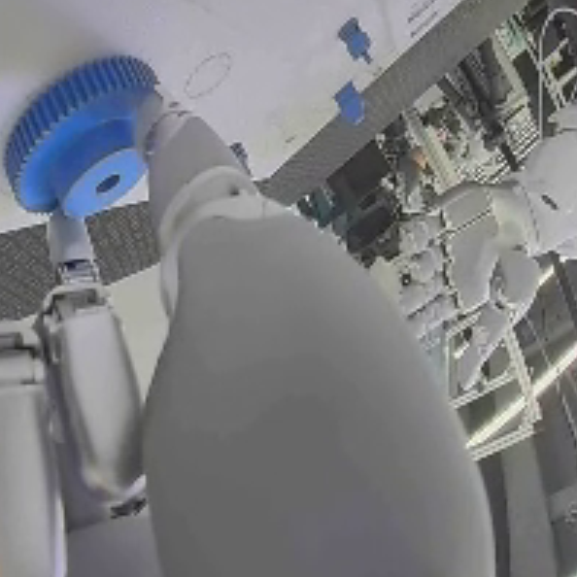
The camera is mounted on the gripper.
**Question:** Please tell me the depth of the spot at pixel (380, 13) as seen from the camera. (Unit: centimetres) Tell me briefly.
**Answer:** 21.1 cm or so.

**Question:** From the viewpoint of this shot, is the spot at pixel (94, 45) under 5 cm away? Yes or no?
**Answer:** no

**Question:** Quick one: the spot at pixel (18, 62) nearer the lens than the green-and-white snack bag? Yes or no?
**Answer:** I don't see any green-and-white snack bag in this image.

